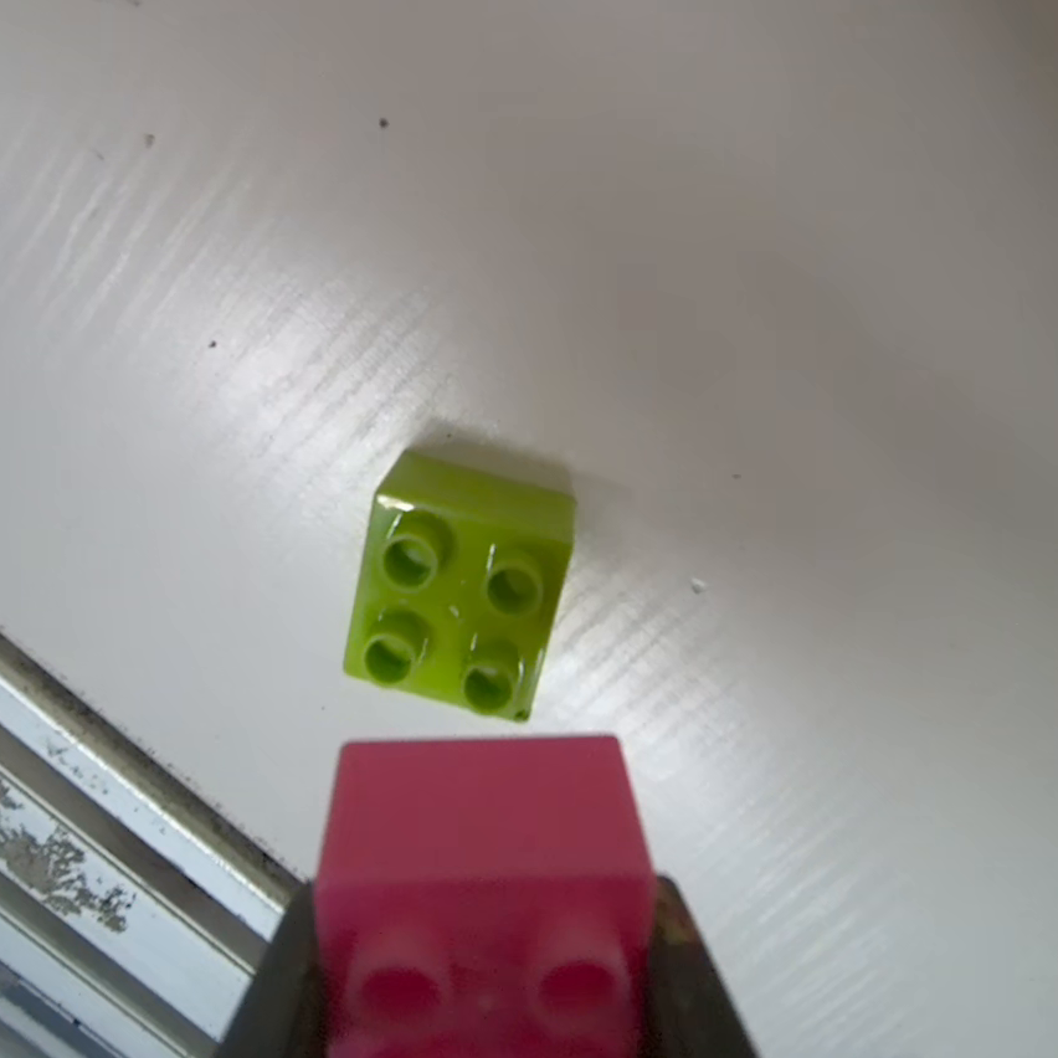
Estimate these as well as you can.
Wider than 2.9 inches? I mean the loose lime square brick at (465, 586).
No
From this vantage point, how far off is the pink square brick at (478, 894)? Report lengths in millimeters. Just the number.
76
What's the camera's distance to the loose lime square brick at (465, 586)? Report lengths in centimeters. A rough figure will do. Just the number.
13
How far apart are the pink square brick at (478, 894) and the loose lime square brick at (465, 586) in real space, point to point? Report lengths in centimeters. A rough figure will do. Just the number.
6
